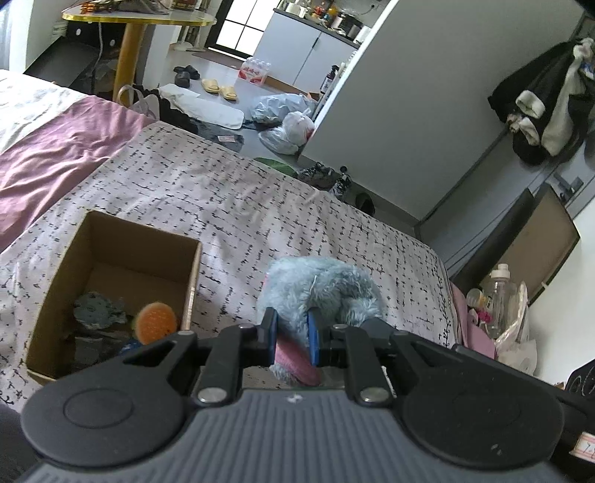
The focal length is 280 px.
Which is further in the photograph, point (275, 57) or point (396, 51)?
point (275, 57)

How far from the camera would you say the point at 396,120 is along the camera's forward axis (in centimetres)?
129.7

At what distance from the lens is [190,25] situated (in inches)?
21.49

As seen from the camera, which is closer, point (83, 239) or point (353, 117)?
point (83, 239)

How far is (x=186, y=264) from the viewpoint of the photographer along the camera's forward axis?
326 millimetres

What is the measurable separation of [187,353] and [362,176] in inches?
64.24

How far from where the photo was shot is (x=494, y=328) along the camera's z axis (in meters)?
0.613

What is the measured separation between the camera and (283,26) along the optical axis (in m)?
1.855

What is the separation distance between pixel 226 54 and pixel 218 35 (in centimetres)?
26.3

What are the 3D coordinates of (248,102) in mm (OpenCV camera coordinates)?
(-334, -1079, 1818)

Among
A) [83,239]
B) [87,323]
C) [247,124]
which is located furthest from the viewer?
[247,124]

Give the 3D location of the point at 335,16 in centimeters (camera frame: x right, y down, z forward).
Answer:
(39.3, -221.6, 192.1)

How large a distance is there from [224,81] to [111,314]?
227.7 cm

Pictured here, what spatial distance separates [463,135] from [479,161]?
19.9 centimetres

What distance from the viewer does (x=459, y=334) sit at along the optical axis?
21.74 inches

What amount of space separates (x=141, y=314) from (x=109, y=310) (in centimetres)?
4.3

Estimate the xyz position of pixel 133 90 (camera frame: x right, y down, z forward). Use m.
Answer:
(-0.596, -0.587, 0.775)

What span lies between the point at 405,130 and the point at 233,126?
98.8 centimetres

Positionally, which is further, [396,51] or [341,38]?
[341,38]

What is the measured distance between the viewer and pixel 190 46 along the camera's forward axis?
2.205m

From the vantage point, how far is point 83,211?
35.1cm

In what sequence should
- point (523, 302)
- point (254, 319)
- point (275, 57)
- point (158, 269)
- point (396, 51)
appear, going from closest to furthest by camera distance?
point (158, 269)
point (254, 319)
point (523, 302)
point (396, 51)
point (275, 57)

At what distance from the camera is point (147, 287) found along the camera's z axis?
0.324m
